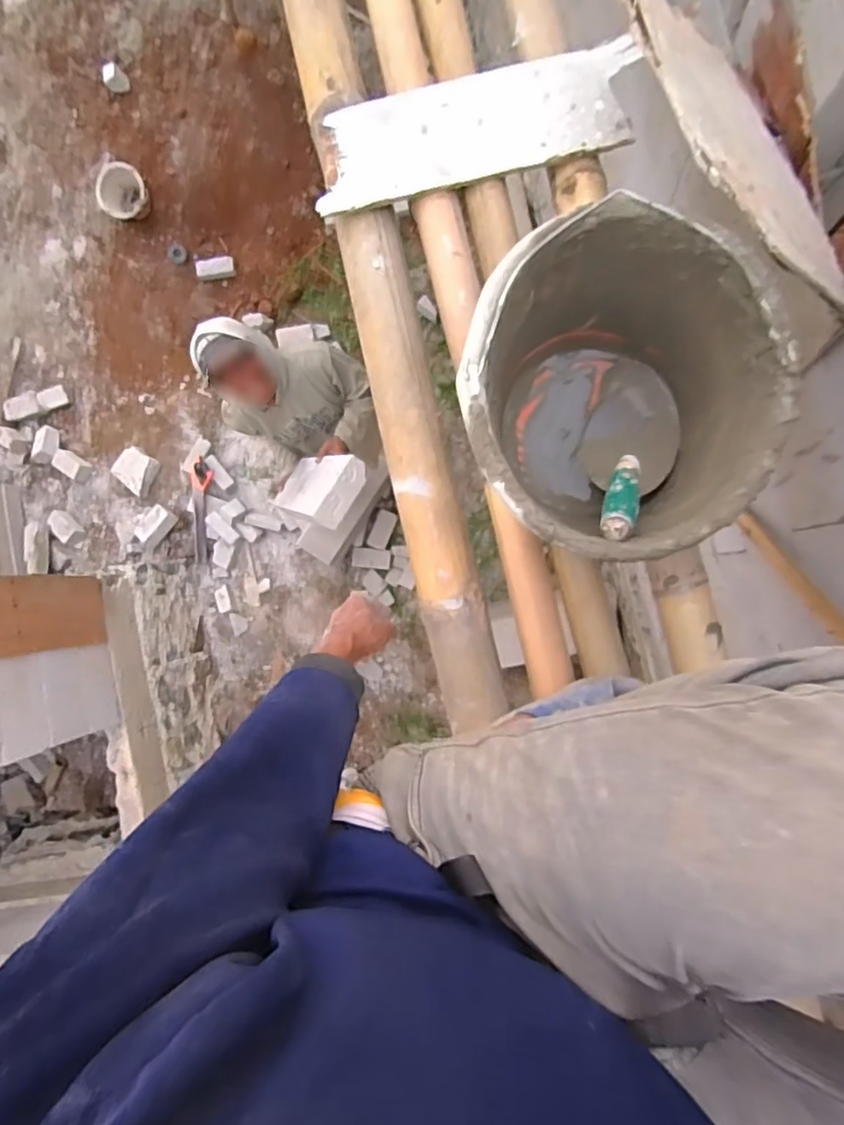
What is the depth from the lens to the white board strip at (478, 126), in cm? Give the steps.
Edges: (331, 137), (641, 57)
Actual size across the line of sight ≈ 37.3 cm
Size in pixels = √((641 - 331)² + (137 - 57)²) = 320 px
Focal length ≈ 600 px
Distance from the camera = focal length · actual size / size in pixels = 600 · 37.3 / 320 = 69.9 cm
